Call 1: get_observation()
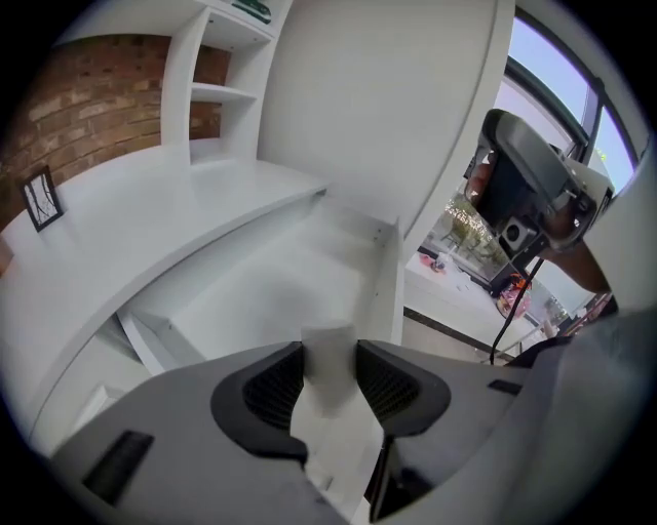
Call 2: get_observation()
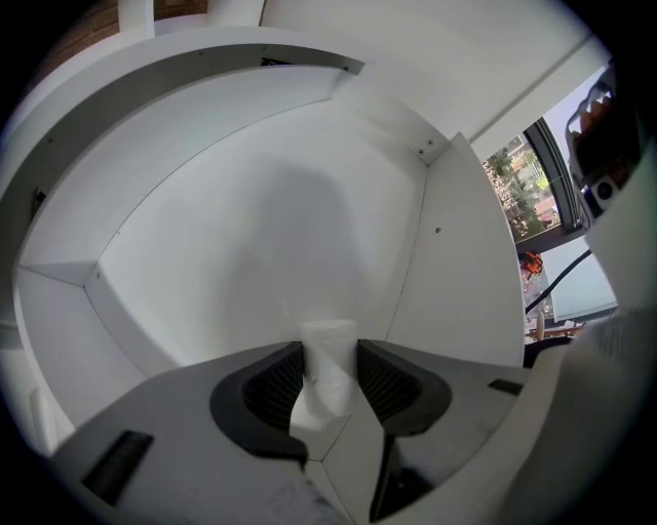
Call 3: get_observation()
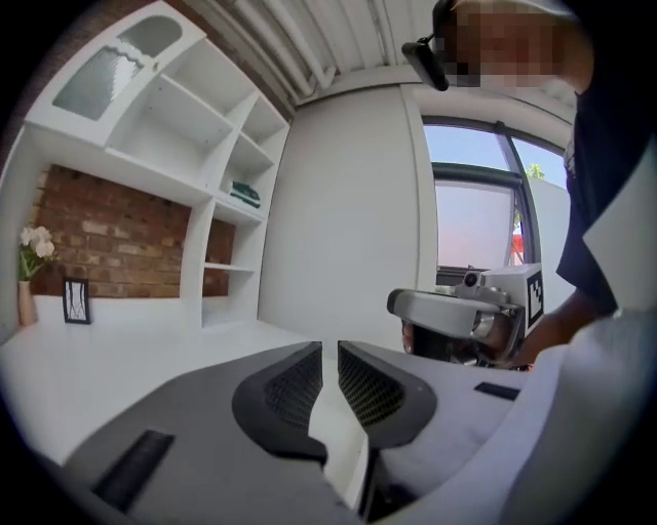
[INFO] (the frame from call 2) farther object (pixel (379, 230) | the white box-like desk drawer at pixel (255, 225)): Pixel (379, 230)
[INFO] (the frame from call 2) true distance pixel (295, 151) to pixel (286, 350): 20 centimeters
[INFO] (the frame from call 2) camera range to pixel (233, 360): 6 centimeters
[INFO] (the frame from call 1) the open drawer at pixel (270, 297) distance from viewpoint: 26 centimeters
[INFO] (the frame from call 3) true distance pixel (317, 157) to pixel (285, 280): 100 centimeters
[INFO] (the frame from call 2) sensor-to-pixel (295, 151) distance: 16 centimeters
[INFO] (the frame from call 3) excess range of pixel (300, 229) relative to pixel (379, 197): 19 centimeters
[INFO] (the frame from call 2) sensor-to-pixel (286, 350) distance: 8 centimeters
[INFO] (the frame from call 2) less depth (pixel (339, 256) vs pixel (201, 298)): Pixel (201, 298)
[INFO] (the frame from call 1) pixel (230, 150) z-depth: 55 centimeters
